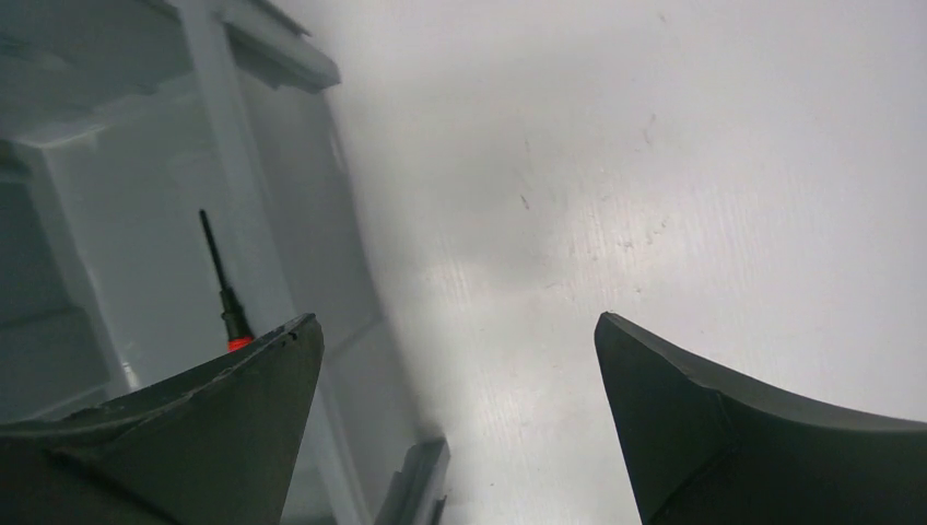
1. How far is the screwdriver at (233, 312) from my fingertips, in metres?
Around 0.310 metres to the screwdriver at (233, 312).
